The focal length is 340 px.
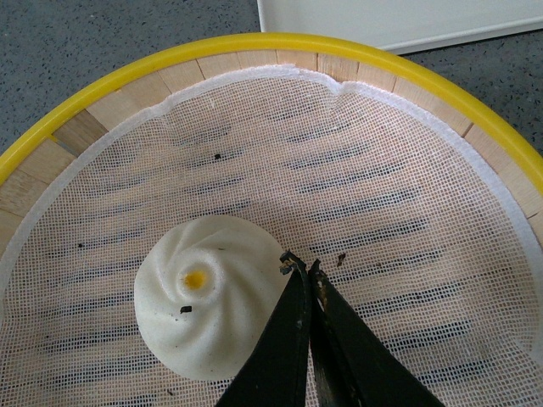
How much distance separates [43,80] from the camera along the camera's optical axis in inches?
9.17

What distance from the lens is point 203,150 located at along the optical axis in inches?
6.26

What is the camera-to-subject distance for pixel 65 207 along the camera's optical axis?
150 millimetres

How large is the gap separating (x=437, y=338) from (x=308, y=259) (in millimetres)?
53

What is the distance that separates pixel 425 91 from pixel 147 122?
118 mm

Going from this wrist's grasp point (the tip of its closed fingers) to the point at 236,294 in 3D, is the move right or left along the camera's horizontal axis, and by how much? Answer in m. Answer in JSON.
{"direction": "left", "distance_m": 0.019}

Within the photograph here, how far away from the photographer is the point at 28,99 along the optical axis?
22.8cm

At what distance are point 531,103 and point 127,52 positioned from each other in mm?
249

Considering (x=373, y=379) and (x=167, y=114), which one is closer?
(x=373, y=379)

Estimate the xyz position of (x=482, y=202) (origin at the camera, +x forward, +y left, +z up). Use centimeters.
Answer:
(12.1, -7.6, 0.2)

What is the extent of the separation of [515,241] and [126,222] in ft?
0.496

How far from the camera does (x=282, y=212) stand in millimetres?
144

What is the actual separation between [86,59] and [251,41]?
6.33 inches

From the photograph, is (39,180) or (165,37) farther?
(165,37)

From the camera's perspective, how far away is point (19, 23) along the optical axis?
0.261 m

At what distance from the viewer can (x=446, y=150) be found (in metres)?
0.128

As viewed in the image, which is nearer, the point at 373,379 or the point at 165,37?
the point at 373,379

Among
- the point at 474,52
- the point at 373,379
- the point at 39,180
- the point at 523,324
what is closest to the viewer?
the point at 373,379

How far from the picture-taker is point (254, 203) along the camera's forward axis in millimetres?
148

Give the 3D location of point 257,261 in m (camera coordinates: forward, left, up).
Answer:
(0.110, 0.004, -0.017)

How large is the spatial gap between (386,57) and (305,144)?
4.8 centimetres

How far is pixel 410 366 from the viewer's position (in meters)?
0.116

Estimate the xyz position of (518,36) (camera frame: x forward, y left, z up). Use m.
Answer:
(0.194, -0.143, 0.099)

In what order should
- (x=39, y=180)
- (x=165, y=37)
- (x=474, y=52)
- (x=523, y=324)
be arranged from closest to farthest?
1. (x=523, y=324)
2. (x=39, y=180)
3. (x=474, y=52)
4. (x=165, y=37)

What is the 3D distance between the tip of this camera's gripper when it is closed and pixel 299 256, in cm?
3.5

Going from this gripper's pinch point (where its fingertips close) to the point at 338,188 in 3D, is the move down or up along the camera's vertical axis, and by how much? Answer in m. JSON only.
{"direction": "up", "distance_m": 0.030}

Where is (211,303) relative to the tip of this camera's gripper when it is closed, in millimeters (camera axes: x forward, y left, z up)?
(-1, 27, -7)
